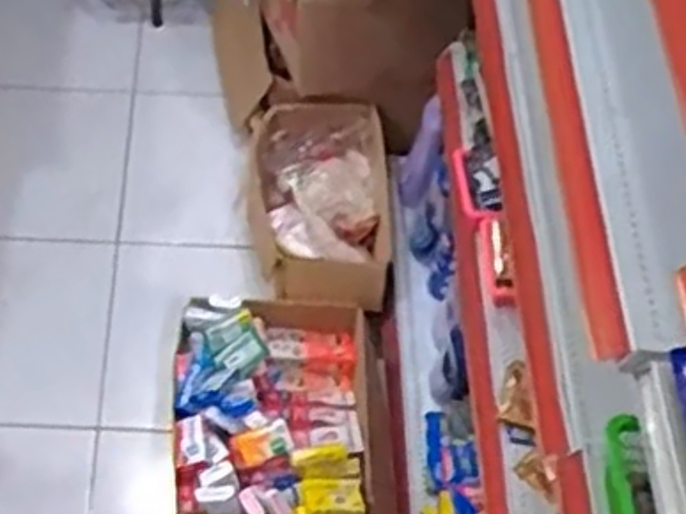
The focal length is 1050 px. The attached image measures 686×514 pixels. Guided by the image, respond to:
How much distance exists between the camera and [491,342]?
1.53 m

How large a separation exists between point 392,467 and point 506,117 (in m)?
0.64

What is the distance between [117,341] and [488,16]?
837 mm

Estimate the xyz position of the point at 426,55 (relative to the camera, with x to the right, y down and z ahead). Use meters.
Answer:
(0.145, -0.357, 1.927)

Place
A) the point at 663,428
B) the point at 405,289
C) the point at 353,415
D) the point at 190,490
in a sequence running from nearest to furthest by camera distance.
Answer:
the point at 663,428, the point at 190,490, the point at 353,415, the point at 405,289

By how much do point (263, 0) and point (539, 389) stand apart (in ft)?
3.16

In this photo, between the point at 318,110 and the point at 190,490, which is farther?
the point at 318,110

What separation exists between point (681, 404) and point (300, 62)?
1.25m

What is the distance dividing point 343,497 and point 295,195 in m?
0.63

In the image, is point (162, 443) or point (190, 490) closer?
point (190, 490)

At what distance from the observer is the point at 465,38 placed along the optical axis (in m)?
1.73

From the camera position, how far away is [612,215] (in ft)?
3.54

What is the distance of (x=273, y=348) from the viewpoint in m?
1.75

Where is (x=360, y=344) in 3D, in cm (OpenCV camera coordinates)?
(2.8, 14.7, 176.6)

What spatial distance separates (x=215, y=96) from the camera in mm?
2240

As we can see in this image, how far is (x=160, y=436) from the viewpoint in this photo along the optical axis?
179.9 cm

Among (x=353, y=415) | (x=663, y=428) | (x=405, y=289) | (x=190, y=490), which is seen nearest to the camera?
(x=663, y=428)

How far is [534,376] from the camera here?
52.79 inches

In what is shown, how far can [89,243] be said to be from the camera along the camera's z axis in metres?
2.07

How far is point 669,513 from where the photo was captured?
0.93m

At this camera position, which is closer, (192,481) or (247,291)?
(192,481)

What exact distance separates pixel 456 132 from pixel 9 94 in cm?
99.2

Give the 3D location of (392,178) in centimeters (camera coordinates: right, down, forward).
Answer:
(8.8, -14.3, 196.4)
